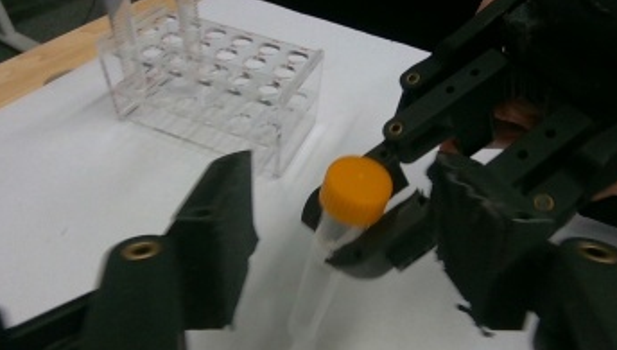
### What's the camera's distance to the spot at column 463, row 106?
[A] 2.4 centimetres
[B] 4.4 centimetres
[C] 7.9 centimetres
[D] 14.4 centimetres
[D]

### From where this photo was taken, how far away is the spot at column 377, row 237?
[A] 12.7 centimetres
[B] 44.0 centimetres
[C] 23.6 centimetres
[A]

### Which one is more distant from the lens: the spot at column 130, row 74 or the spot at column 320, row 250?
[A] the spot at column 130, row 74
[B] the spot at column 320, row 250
[A]

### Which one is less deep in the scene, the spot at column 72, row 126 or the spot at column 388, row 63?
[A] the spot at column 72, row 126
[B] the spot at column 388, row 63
[A]

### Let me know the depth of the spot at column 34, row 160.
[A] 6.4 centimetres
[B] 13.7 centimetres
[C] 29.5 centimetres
[C]

